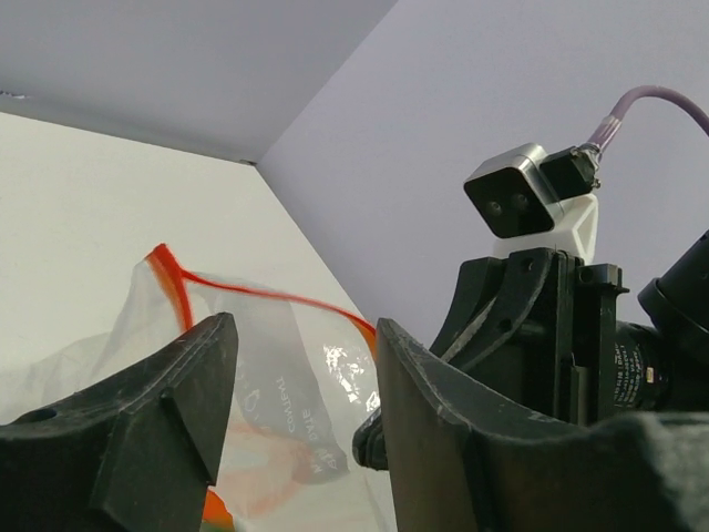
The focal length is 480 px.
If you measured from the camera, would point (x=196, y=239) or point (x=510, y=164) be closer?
point (x=510, y=164)
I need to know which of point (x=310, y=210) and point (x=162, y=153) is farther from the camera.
point (x=310, y=210)
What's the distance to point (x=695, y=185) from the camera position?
639 mm
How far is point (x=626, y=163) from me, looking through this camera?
673 mm
